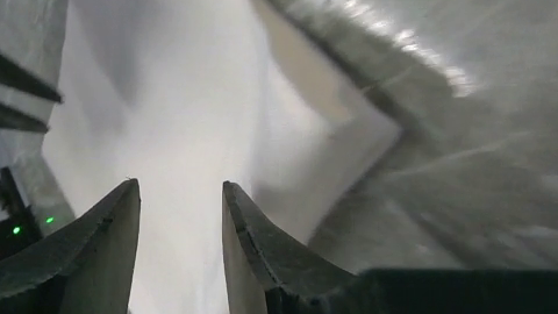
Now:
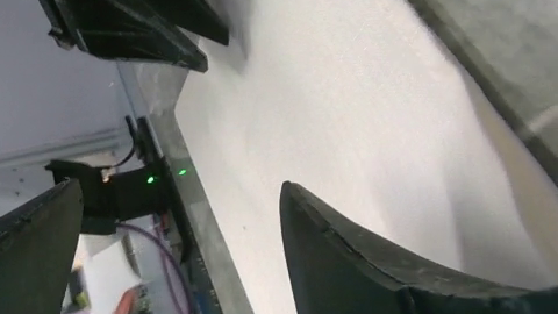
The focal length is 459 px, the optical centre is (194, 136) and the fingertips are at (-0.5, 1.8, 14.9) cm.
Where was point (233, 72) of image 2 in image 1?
[89, 122]
